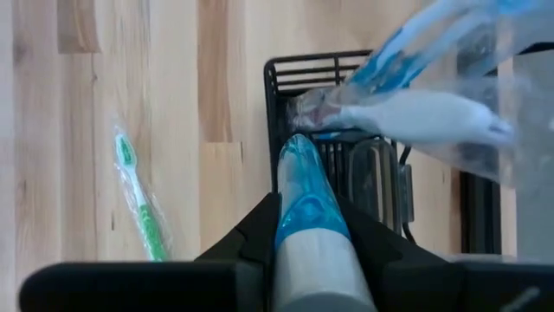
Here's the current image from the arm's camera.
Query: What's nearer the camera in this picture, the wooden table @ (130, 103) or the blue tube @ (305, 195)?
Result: blue tube
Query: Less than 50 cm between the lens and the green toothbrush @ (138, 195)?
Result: Yep
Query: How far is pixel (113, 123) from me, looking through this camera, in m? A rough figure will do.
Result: 0.25
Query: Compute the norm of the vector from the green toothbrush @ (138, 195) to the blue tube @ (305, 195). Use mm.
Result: 215
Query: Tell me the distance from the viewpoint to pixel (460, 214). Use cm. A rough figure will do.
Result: 24
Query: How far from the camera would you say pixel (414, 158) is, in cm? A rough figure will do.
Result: 24
